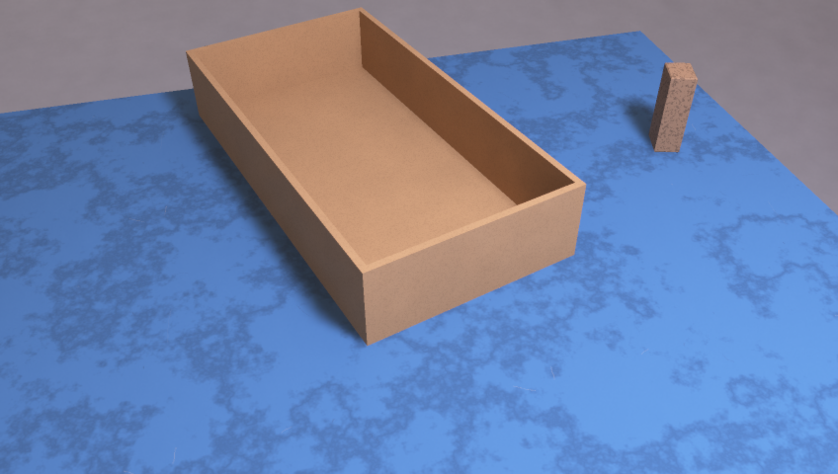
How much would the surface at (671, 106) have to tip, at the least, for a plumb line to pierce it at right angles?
Around 90°

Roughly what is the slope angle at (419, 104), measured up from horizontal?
Around 90°

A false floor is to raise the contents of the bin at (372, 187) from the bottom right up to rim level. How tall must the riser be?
Around 5.3 cm

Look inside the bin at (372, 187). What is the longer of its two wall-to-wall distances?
Around 28.4 cm

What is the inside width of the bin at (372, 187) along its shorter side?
Around 14.4 cm

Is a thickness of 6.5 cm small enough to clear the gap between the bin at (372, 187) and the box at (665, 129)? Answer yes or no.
Yes

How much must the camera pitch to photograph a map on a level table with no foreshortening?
Around 49°

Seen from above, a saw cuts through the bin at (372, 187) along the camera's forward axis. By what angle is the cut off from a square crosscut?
Around 59°

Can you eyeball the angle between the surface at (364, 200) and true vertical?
Around 90°

